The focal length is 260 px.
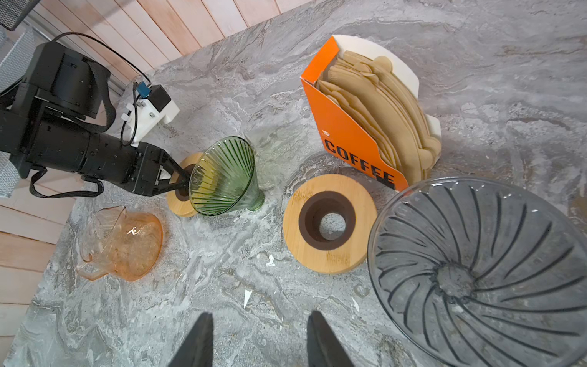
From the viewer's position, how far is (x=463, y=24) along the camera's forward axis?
334mm

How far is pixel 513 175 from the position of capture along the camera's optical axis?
25.7cm

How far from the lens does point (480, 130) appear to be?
0.281 m

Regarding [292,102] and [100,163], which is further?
[292,102]

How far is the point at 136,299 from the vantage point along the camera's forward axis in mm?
375

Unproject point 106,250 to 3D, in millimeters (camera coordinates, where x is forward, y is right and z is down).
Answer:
(342, -271, 91)

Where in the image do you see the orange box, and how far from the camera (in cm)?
[343,129], 25.5 cm

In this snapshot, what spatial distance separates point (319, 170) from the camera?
33.6cm

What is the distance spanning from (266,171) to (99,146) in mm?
214

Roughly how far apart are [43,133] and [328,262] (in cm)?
32.0

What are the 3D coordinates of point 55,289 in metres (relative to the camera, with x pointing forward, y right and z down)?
(0.474, -0.491, 0.206)

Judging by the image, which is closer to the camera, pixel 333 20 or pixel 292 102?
pixel 292 102

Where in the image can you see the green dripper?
[223,181]

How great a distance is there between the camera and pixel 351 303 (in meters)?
0.264

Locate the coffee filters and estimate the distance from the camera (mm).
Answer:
(379, 113), 248 mm

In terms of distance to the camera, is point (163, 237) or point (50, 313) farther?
point (50, 313)

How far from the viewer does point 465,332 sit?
0.743 ft

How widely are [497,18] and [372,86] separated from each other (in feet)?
0.653

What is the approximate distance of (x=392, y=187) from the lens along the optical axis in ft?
0.942

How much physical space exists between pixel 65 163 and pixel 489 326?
428mm
